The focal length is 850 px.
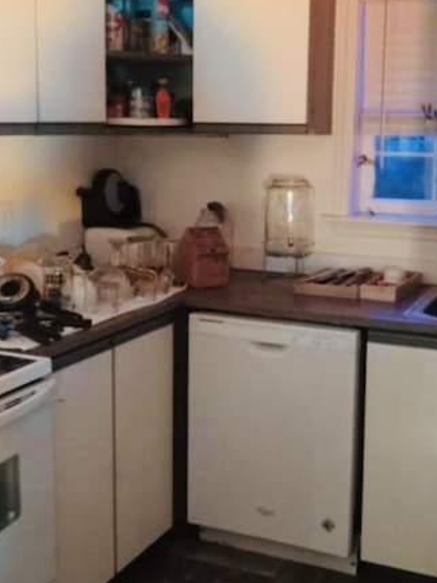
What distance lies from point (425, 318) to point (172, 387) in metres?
0.87

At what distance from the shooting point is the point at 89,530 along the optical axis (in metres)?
2.48

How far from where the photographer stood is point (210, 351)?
283 centimetres

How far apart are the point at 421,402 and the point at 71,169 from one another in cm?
158

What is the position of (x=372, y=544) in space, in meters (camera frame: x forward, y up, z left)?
(2.73, -0.81, -0.49)

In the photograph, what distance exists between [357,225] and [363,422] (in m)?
0.81

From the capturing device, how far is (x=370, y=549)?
2.74 m

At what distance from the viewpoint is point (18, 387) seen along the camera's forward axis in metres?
2.04

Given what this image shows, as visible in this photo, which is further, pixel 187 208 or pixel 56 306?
pixel 187 208

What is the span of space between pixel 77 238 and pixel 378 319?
130 cm

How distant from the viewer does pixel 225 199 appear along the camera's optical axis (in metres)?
3.35

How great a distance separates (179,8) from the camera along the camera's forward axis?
311cm

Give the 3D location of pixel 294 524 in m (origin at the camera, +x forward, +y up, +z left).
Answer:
(2.80, -0.76, -0.25)

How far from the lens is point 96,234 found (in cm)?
317

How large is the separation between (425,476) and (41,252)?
151 centimetres

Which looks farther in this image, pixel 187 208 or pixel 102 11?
pixel 187 208

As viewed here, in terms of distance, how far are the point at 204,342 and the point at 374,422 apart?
2.00ft

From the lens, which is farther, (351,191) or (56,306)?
(351,191)

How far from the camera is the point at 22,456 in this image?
207cm

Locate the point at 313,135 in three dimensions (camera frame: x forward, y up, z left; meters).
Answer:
(3.11, 0.57, -0.35)

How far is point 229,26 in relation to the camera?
2.88m
